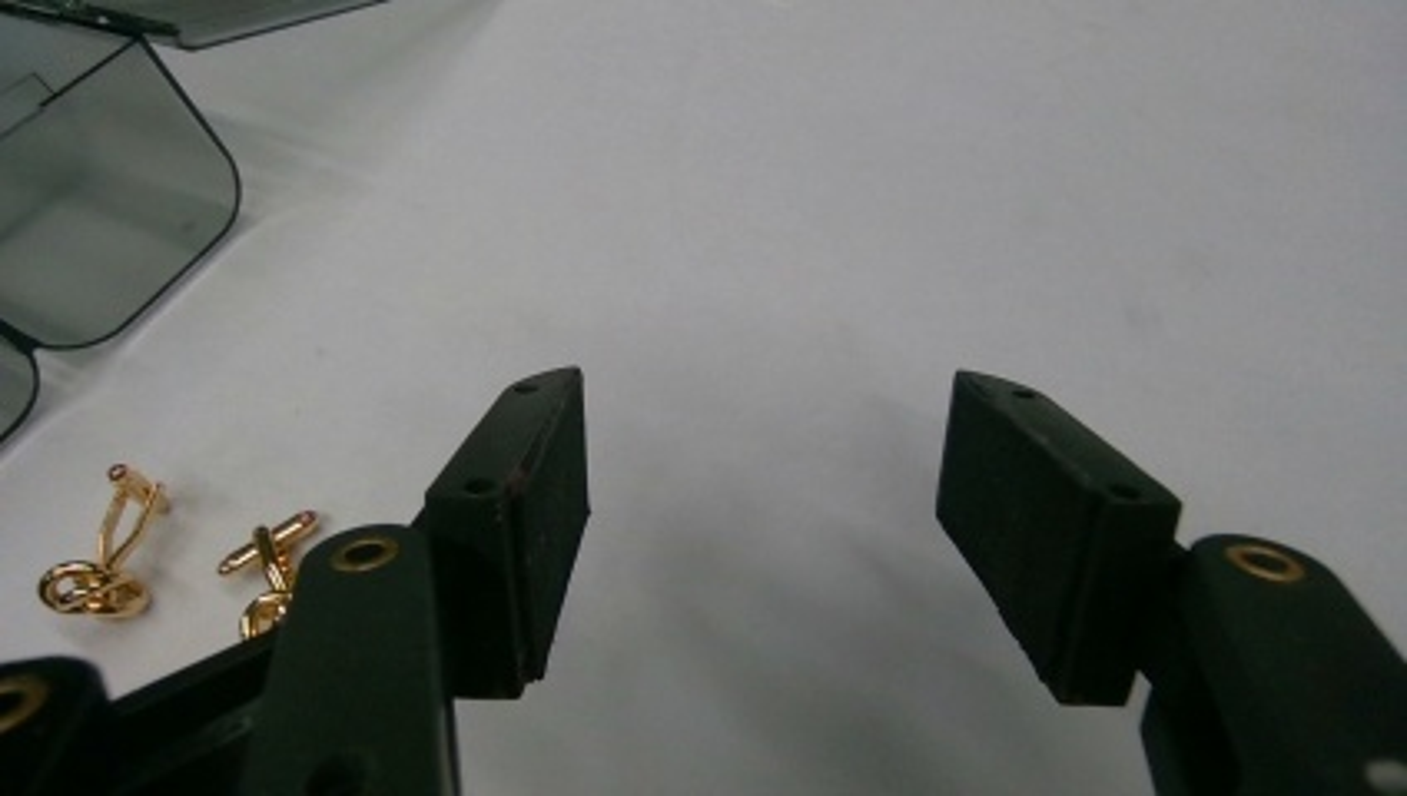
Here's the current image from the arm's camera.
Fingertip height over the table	1.9 cm
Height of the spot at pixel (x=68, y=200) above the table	0.0 cm
